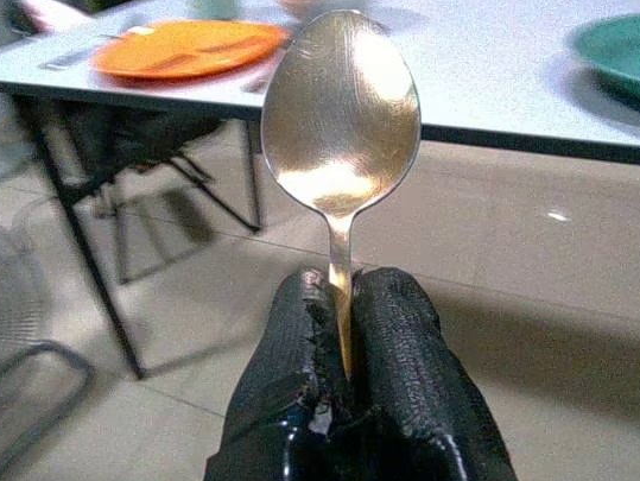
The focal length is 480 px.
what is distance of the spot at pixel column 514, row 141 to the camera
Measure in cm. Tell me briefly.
Looks like 37 cm.
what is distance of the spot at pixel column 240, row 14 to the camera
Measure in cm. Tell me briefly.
Looks like 72 cm.
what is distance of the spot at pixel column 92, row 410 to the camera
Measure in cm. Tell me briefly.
Looks like 97 cm.
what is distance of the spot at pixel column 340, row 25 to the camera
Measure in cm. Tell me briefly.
Looks like 12 cm.
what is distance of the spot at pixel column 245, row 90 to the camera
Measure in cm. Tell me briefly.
Looks like 48 cm.
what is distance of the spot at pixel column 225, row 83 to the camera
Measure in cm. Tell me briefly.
Looks like 49 cm.
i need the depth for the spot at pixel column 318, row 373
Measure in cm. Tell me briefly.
Estimated at 6 cm.
